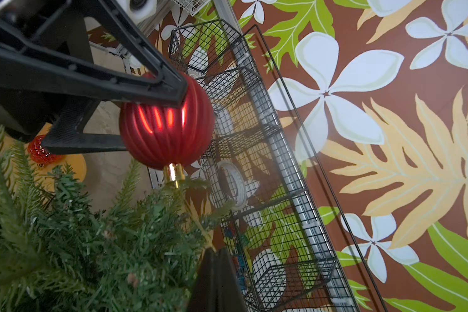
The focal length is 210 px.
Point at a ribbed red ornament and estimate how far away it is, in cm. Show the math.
Position in the image: (166, 129)
Endpoints: (127, 149), (211, 103)
Apparent size = √((211 − 127)² + (149 − 103)²) = 96 px
True size ≈ 5.2 cm
Depth = focal length × true size ÷ apparent size = 210 × 5.2 ÷ 96 = 11.4 cm
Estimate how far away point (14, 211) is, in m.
0.12
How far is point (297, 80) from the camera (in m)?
0.42
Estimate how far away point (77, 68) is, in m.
0.09
